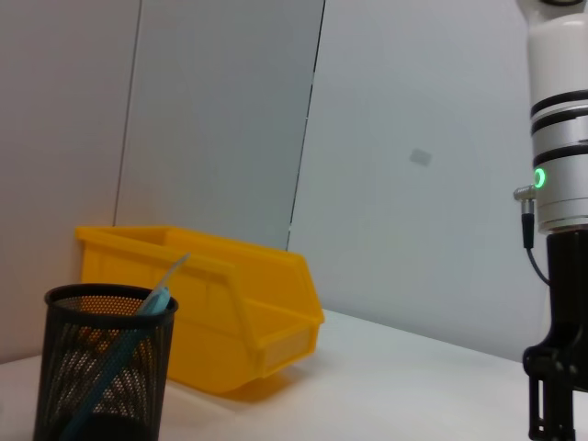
Which is the more faraway one, the point at (212,294) or point (461,195)? Tell me briefly.
I'd go with point (461,195).
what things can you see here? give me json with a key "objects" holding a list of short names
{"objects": ["yellow plastic bin", "black mesh cup", "teal stick-like item", "white and black robot part", "cable", "white surface", "pale wall panels"]}
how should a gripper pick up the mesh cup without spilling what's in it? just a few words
grip the sides gently, keep it upright
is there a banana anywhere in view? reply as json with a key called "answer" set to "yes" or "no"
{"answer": "no"}
